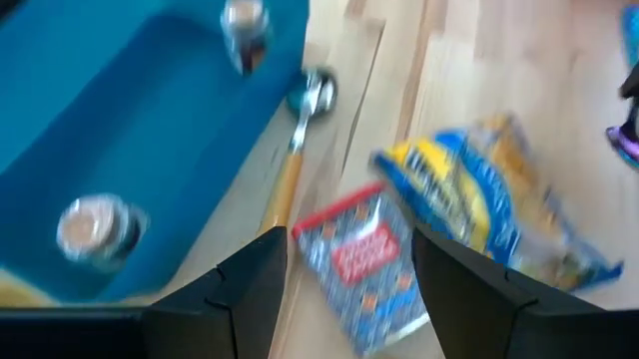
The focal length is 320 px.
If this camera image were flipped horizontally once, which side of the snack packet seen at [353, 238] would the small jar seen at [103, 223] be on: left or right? Right
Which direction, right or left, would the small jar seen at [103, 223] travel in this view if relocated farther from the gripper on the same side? Left
